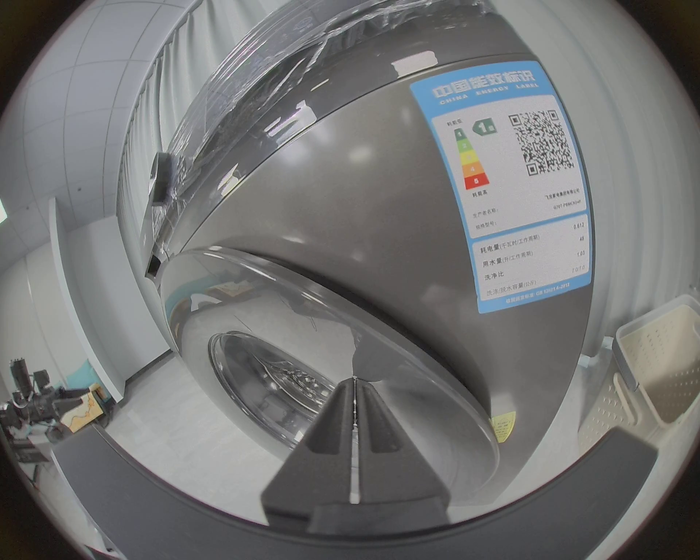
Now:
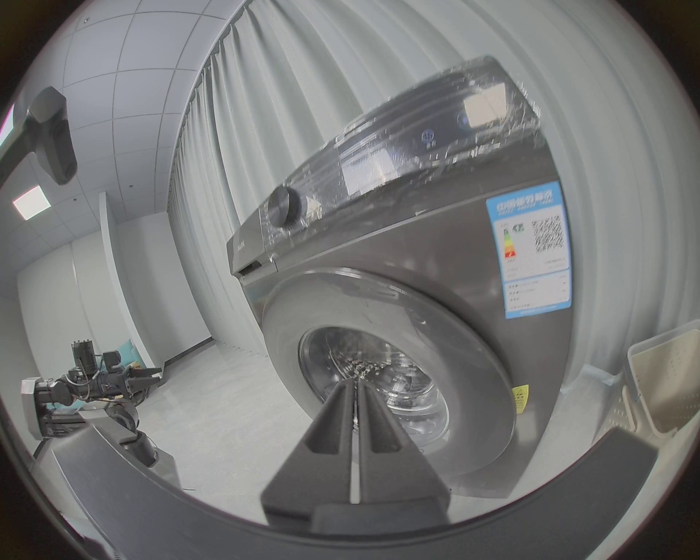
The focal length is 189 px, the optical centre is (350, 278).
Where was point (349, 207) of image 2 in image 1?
[208, 156]
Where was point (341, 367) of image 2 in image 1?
[274, 375]
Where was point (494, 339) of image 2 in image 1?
[458, 352]
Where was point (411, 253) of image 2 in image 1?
[289, 207]
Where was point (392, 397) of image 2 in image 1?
hidden
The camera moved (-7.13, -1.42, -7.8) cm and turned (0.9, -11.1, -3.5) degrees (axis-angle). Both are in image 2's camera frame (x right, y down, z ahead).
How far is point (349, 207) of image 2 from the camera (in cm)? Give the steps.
Same point in image 1: (208, 156)
Lens distortion: too large to triangulate
Depth ~ 19.3 cm
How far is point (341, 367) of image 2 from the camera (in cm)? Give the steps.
Same point in image 1: (274, 375)
Lens distortion: too large to triangulate
Depth ~ 41.6 cm
